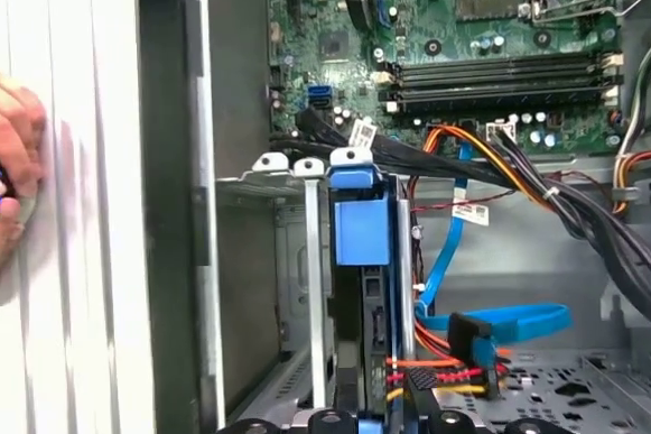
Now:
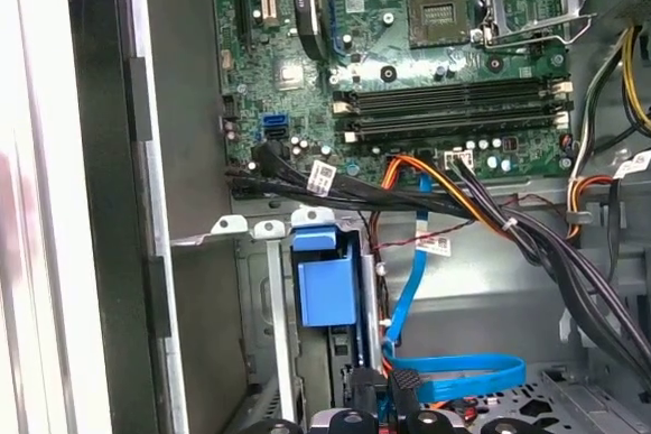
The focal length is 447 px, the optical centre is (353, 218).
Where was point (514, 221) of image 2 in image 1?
[556, 190]
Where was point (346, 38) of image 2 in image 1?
[392, 11]
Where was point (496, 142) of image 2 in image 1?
[541, 117]
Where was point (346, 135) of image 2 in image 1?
[388, 104]
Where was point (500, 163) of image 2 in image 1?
[543, 138]
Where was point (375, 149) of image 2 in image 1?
[417, 121]
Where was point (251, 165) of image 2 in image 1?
[294, 133]
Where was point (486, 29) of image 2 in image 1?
[535, 3]
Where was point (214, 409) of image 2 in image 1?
[246, 360]
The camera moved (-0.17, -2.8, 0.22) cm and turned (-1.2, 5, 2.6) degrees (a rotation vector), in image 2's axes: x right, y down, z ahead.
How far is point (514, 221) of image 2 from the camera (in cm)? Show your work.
In image 1: (556, 190)
Lens distortion: small
Without the rotation = (556, 190) rotated by (1.2, -5, -2.6) degrees = (509, 174)
Parallax in y = 174 − 221 = -47 px
Pixels from centre = 174 − 218 = -44 px
Depth = (focal length × move down − pixels from centre × move ahead) / parallax = (447 × (-2.8) − (-44) × 0.22) / (-47) = (-1251.6 − (-9.68)) / (-47) = -1241.92 / (-47) = 26.4 cm
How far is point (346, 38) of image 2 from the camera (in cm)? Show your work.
In image 1: (392, 11)
Lens distortion: small
Without the rotation = (392, 11) rotated by (1.2, -5, -2.6) degrees = (343, -1)
Parallax in y = -1 − 38 = -39 px
Pixels from centre = -1 − 218 = -219 px
Depth = (focal length × move down − pixels from centre × move ahead) / parallax = (447 × (-2.8) − (-219) × 0.22) / (-39) = (-1251.6 − (-48.18)) / (-39) = -1203.42 / (-39) = 30.9 cm
